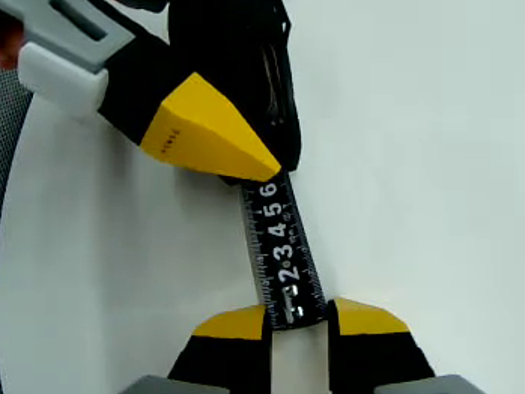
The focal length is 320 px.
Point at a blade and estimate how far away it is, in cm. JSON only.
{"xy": [280, 241], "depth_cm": 12.3}
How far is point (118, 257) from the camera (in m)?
0.137
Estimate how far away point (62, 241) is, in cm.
14.2
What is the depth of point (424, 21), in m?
0.209
